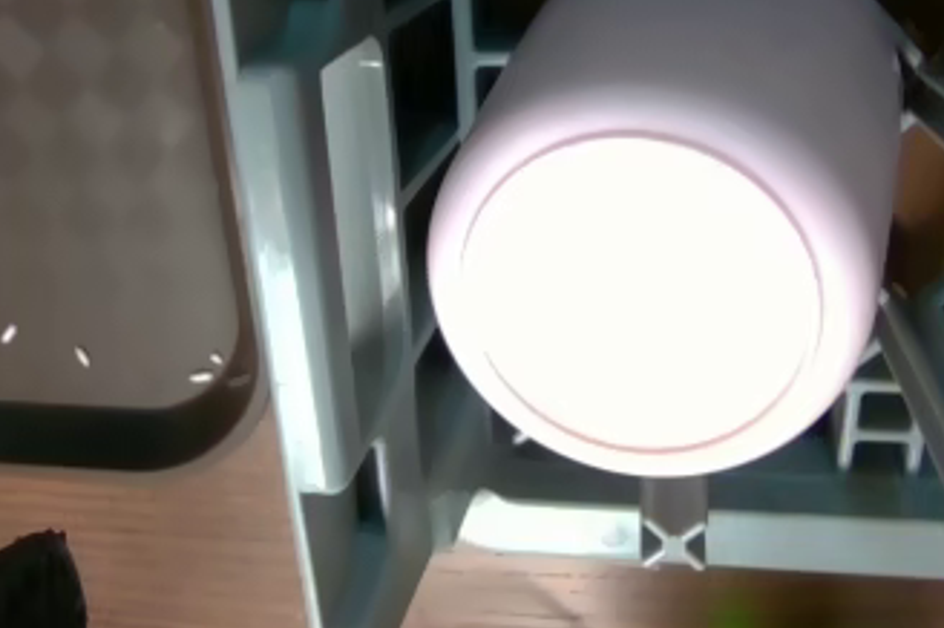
> Would the centre of the photo get closer to the white cup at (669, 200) if the white cup were nudged slightly leftward?
yes
> Swinging the camera left or right would put the white cup farther from the centre of view. Which is it?
left
